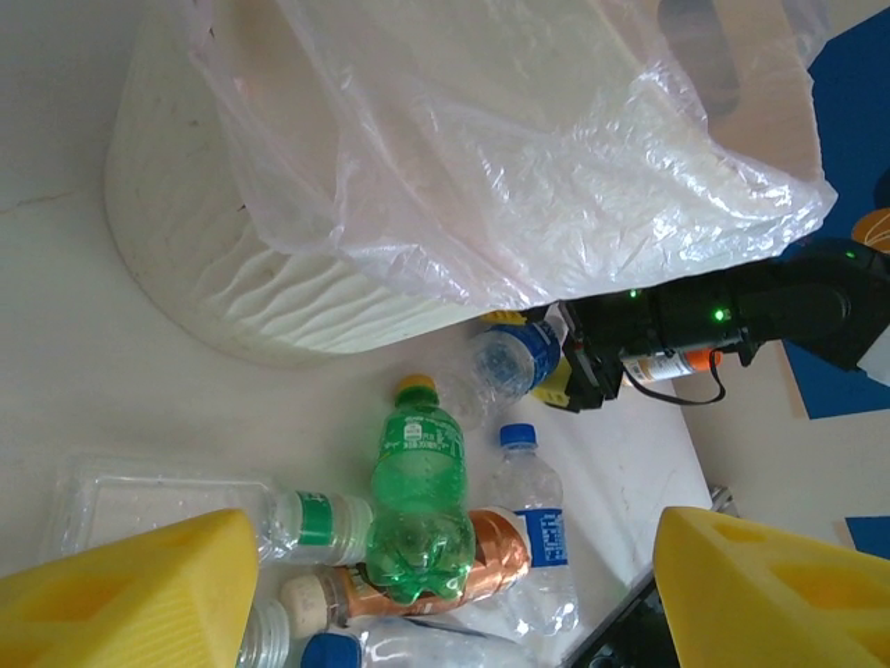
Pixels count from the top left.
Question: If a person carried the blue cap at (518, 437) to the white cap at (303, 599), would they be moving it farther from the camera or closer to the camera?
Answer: closer

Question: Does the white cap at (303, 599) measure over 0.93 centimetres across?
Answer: yes

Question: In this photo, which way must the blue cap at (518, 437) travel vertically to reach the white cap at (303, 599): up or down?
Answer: down

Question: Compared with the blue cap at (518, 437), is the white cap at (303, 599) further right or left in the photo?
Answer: left

